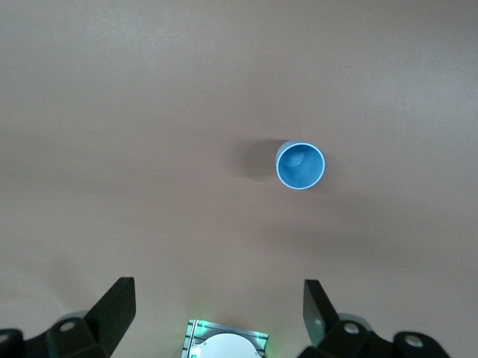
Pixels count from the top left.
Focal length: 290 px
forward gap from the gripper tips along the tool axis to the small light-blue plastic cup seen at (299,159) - 41.4 cm
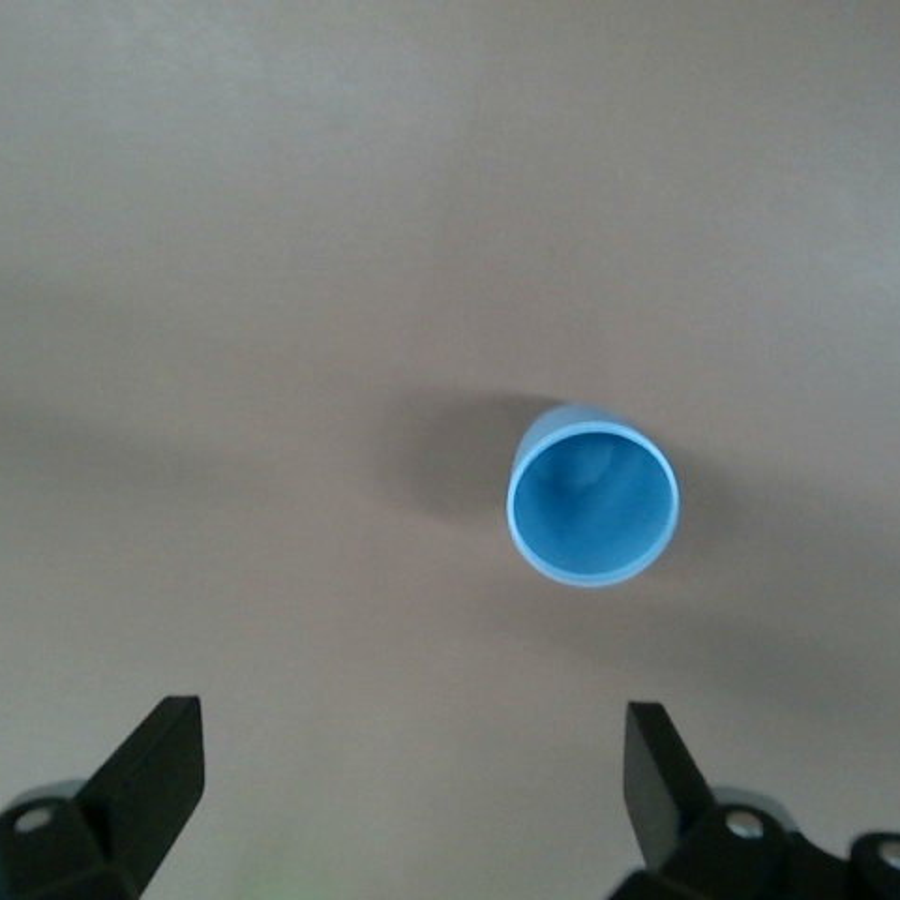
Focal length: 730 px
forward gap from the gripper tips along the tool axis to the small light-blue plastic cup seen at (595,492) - 26.6 cm
